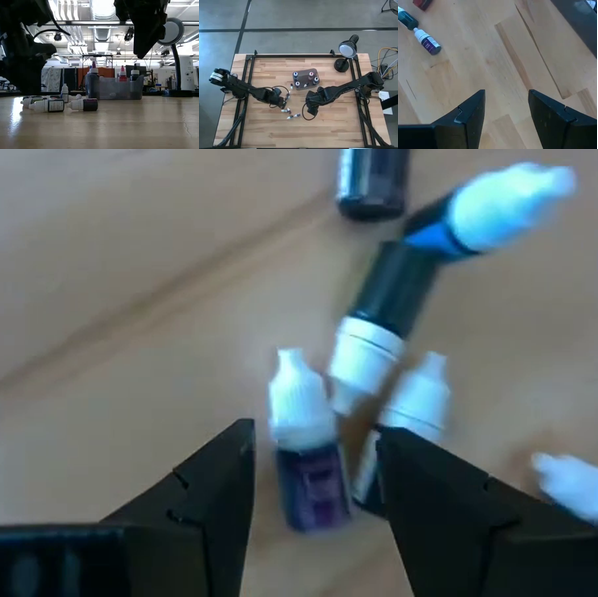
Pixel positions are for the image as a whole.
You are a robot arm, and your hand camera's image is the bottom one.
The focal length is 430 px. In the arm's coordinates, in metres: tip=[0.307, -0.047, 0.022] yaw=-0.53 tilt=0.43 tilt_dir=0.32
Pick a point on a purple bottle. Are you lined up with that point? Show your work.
Purple bottle: pixel (305, 457)
Going straight down, the gripper lands at: (320, 438)
Error right in the image ≈ -0.006 m
Error up in the image ≈ -0.004 m
Image right, in the arm's axes = (cos(yaw), sin(yaw)) = (cos(-0.53), sin(-0.53)) = (0.863, -0.506)
Image up, in the arm's axes = (-sin(yaw), cos(yaw)) = (0.506, 0.863)
Move = error right × image right + error up × image up = -0.006 × (0.863, -0.506) + (-0.004) × (0.506, 0.863) = (-0.007, 0.000) m
Target = tip + move = (0.307, -0.047) + (-0.007, 0.000) = (0.300, -0.047) m
Length of the move = √((-0.007)² + 0.000²) = 0.007 m
Lined up (within 0.02 m)? 0.007 < 0.02, so yes
